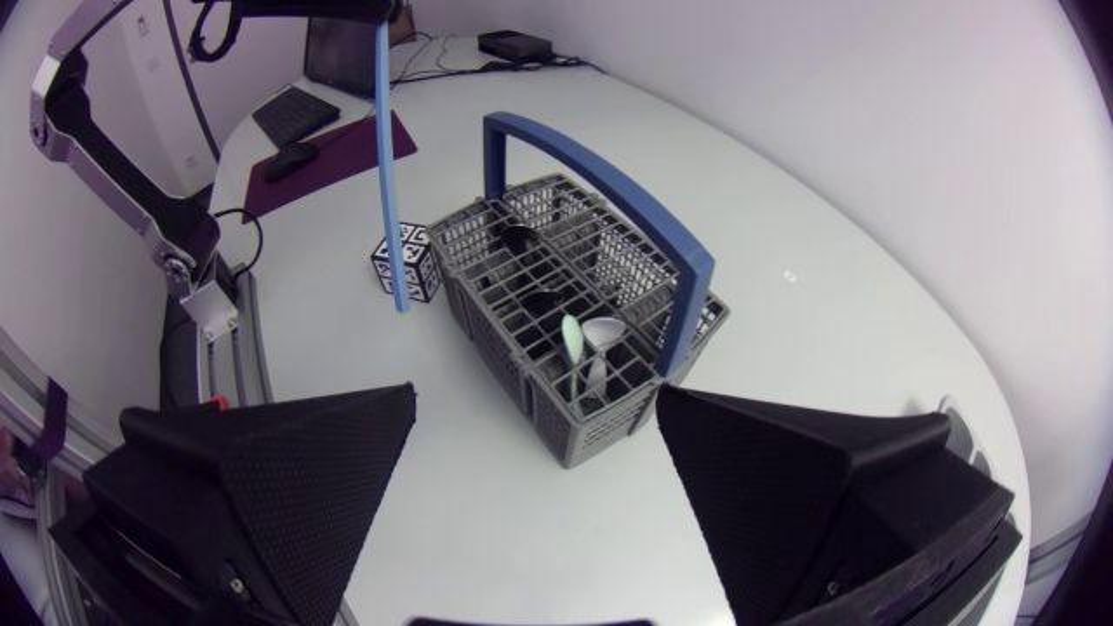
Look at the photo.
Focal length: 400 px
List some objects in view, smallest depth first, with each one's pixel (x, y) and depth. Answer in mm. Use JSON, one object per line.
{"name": "light green spoon", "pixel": [573, 338], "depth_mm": 233}
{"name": "white spoon", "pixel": [604, 332], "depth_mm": 246}
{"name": "gray cutlery basket", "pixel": [512, 263], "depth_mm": 305}
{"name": "black and white cube", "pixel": [421, 280], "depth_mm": 408}
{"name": "black computer mouse", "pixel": [289, 159], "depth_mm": 618}
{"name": "dark red mouse pad", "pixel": [350, 150], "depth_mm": 676}
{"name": "black keyboard", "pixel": [294, 113], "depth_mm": 798}
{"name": "black monitor", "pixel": [339, 54], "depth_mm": 874}

